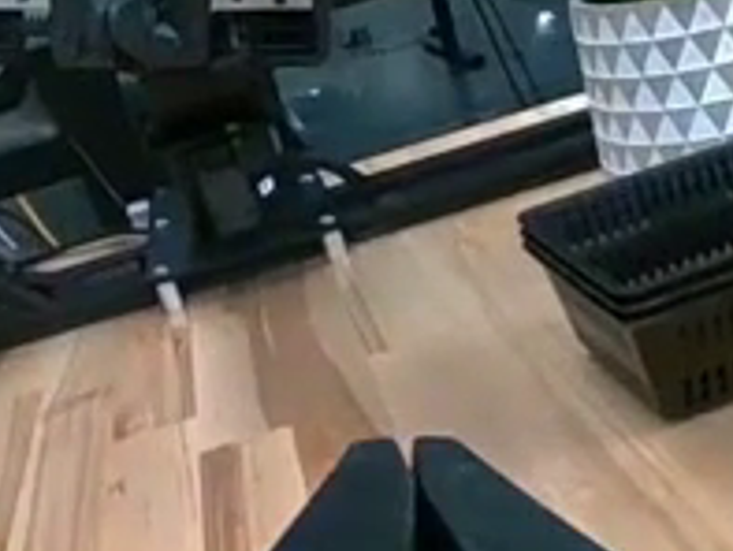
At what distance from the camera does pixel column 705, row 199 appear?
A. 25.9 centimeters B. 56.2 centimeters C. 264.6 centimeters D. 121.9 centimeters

B

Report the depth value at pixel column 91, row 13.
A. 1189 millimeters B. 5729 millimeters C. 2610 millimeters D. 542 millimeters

D

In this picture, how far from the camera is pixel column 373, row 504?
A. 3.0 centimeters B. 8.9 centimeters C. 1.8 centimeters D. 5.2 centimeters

B

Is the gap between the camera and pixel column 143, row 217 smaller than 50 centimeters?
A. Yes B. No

B

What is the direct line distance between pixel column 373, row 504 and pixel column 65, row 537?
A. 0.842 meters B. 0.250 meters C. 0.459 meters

C

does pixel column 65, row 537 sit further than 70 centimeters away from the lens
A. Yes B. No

B

